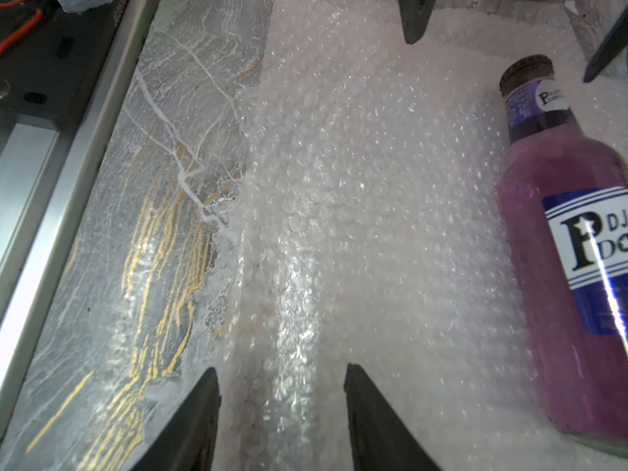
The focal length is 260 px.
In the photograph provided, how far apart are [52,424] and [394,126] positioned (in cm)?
23.5

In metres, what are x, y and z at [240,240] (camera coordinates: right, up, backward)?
(-0.040, -0.002, -0.140)

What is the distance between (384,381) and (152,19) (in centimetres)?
25.3

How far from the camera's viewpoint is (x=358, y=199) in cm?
16.4

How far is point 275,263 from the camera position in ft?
0.464

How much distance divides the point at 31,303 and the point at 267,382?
0.369 ft

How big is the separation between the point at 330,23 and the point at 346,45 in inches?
0.88

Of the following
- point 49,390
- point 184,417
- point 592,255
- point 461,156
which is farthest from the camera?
point 461,156

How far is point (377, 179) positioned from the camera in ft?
0.566

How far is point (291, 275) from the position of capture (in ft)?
0.466

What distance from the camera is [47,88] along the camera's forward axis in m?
0.124

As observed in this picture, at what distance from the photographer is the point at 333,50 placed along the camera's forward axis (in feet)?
0.645

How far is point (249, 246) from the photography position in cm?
14.0

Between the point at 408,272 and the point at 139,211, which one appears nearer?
the point at 139,211

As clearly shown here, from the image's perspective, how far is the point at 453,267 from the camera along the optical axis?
17.0cm

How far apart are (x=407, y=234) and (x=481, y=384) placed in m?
0.084

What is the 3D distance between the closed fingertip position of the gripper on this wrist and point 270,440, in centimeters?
4.5

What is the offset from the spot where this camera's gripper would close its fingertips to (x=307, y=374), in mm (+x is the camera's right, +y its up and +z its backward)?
(6, -14, -35)

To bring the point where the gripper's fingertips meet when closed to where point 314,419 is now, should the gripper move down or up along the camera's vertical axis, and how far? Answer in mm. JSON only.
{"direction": "down", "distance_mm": 31}

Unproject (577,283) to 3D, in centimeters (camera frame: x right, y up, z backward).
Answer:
(12.5, -2.2, -14.1)

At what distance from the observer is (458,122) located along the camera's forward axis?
0.685 feet

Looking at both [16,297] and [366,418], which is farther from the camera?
[16,297]

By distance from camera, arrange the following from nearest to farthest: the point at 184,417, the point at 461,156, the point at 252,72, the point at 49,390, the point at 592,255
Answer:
the point at 184,417
the point at 49,390
the point at 592,255
the point at 252,72
the point at 461,156

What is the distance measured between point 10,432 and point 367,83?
258 mm

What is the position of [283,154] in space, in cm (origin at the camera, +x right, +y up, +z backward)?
(-2.0, 4.7, -16.1)

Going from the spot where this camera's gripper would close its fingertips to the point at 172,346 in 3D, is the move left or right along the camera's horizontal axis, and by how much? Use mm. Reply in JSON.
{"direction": "left", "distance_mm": 56}

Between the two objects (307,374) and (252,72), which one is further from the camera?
(252,72)
